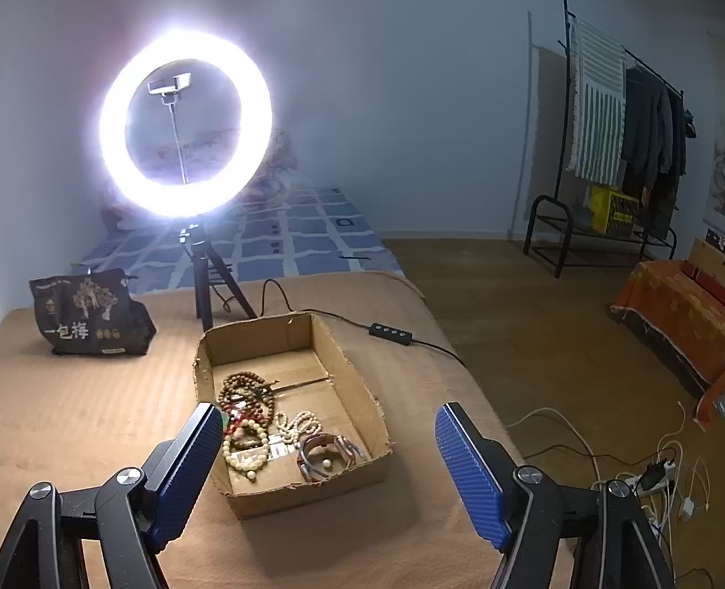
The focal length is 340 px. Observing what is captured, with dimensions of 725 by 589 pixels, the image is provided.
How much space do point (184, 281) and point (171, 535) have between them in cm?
75.5

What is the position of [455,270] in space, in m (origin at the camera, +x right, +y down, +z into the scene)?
(0.451, -0.121, 1.598)

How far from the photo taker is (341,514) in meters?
0.277

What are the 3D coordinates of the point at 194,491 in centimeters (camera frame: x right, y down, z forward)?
(-4.6, 5.5, 7.5)

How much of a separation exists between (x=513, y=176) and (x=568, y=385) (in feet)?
4.655

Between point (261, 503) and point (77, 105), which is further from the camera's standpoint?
point (77, 105)

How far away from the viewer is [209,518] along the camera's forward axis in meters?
0.252

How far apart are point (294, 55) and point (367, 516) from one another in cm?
175.8

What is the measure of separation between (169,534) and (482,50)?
6.960ft

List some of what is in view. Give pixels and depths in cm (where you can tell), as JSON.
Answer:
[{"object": "table", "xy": [61, 429], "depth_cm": 29.7}, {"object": "reddish-brown bangle", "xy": [328, 455]}, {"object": "cardboard tray", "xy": [355, 385], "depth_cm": 37.4}]

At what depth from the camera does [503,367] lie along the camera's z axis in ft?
3.224

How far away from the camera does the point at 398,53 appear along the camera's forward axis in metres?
1.402

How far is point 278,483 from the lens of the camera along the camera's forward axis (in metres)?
0.295

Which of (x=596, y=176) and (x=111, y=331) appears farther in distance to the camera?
(x=596, y=176)

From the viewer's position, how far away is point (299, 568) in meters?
0.223

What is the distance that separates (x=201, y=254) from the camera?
456 millimetres

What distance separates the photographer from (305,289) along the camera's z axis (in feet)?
2.181

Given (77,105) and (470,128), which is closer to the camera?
(77,105)
